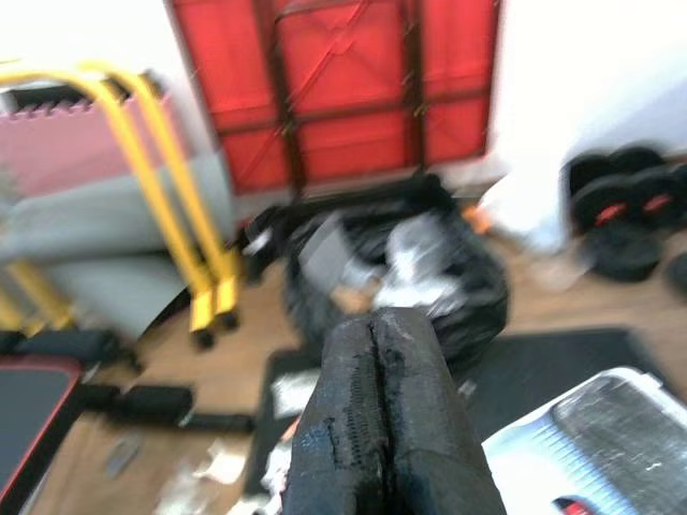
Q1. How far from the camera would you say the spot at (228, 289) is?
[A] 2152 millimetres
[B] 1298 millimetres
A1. B

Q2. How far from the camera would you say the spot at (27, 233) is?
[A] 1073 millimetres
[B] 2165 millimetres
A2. A

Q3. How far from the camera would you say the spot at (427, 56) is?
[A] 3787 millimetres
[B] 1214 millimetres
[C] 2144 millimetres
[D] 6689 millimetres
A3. B

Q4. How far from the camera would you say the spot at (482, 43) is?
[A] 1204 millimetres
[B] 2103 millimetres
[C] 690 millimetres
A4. A

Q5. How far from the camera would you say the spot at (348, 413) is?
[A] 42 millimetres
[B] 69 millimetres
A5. B

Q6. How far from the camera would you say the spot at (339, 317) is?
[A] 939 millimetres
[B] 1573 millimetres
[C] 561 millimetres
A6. A

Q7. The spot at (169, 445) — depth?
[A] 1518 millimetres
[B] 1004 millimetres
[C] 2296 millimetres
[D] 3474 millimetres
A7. B

